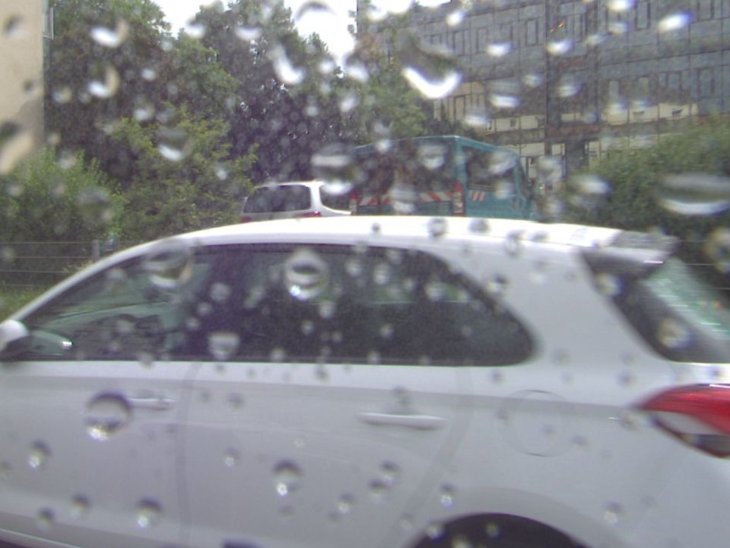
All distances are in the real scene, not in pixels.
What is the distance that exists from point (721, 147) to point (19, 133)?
85.4 feet

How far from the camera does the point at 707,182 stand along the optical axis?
8.01 metres

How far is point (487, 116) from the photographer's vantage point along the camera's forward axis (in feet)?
151

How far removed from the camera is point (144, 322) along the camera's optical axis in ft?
8.74

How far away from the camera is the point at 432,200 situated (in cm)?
1230

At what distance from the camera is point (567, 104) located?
1760 inches

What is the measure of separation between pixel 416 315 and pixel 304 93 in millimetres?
37313

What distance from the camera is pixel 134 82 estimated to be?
30102 millimetres

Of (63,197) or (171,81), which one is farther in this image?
(171,81)

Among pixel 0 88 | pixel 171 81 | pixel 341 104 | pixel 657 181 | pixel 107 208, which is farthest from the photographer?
pixel 341 104

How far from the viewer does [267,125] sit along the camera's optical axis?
133ft

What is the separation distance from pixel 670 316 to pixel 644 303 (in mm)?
72

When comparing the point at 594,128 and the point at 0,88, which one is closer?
the point at 0,88

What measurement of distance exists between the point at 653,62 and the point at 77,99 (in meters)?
30.2

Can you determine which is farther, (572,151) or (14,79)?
(572,151)

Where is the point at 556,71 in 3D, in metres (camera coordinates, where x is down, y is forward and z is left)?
(-11.11, 44.46, -10.62)

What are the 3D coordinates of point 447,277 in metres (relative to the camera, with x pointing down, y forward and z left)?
(0.01, 2.44, -0.25)

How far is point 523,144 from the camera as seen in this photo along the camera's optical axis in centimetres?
4504

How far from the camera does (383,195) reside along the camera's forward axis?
12305 millimetres

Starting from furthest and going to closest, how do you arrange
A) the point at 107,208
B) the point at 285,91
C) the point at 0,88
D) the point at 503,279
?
the point at 285,91, the point at 0,88, the point at 107,208, the point at 503,279

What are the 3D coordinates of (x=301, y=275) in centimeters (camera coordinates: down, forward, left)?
(0, 271, 23)

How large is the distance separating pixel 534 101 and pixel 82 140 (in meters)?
27.0

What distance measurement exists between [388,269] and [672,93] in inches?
1706
